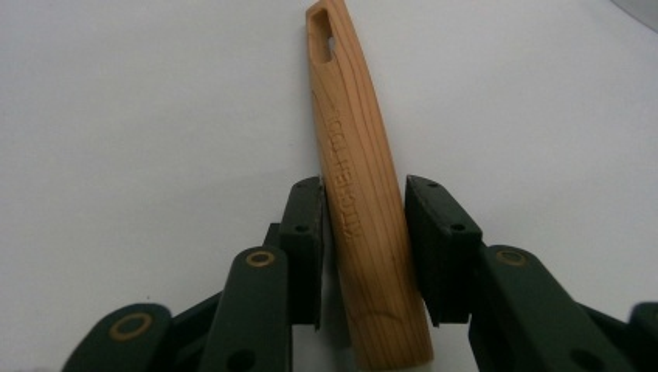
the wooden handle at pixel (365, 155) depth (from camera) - 3.5 in
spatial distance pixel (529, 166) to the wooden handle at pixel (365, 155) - 2.8 in
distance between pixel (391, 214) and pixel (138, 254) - 3.2 in
